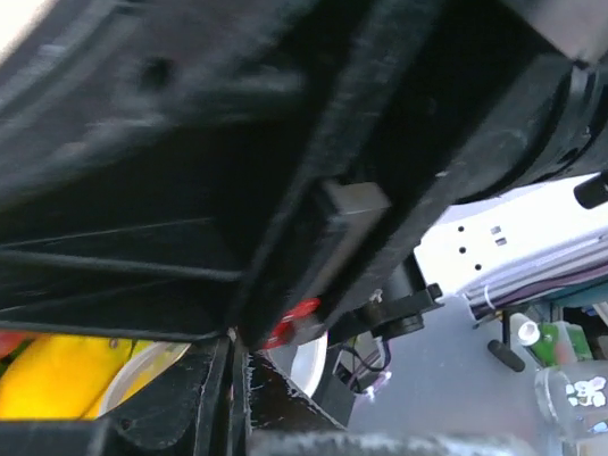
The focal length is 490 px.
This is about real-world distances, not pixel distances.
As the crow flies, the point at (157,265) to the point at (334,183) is 36 mm.
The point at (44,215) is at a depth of 80 mm.
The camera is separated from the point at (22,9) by 450 mm.
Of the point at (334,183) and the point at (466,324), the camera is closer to the point at (334,183).
